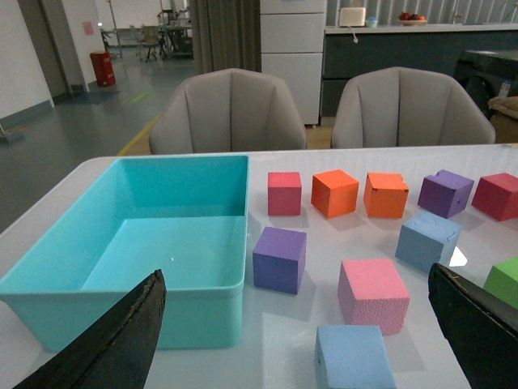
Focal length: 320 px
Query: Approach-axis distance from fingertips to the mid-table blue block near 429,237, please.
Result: about 26.4 cm
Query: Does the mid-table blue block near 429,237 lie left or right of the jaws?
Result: right
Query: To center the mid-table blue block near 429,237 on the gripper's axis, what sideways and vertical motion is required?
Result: 21.7 cm to the right / 18.6 cm down
